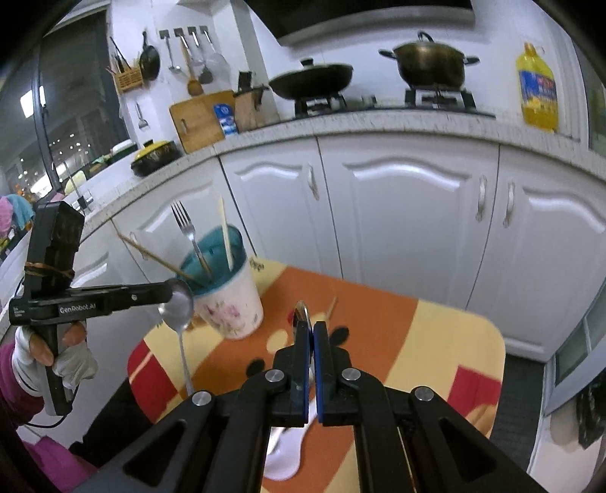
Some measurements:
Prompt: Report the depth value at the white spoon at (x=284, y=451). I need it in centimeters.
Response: 20 cm

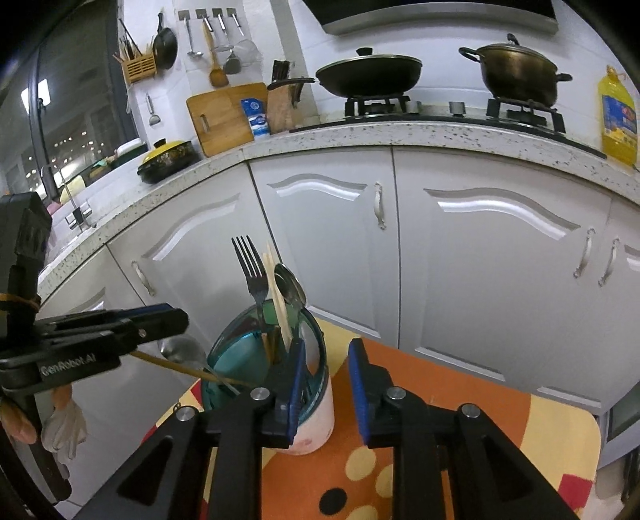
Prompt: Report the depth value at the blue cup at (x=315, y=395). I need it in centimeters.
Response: 17 cm

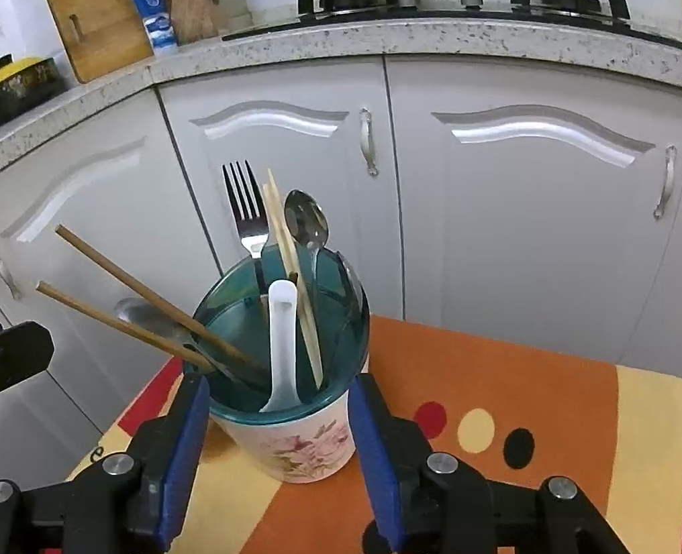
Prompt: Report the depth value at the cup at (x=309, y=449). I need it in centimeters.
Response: 24 cm

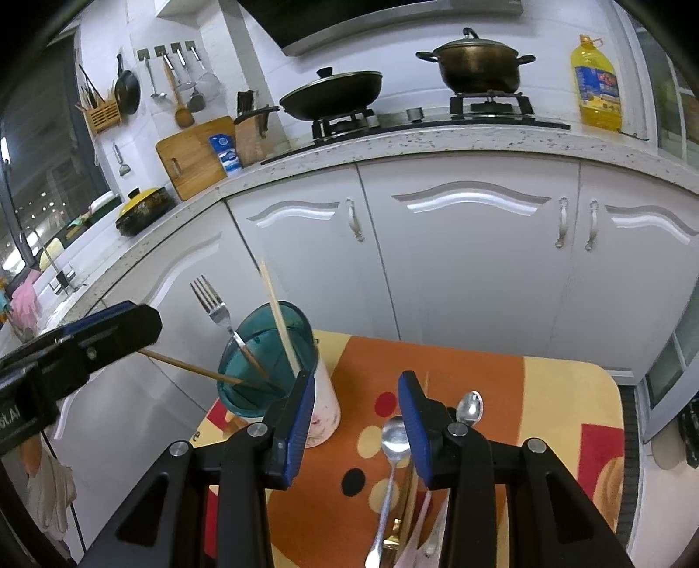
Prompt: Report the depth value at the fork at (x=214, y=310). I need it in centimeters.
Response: 28 cm

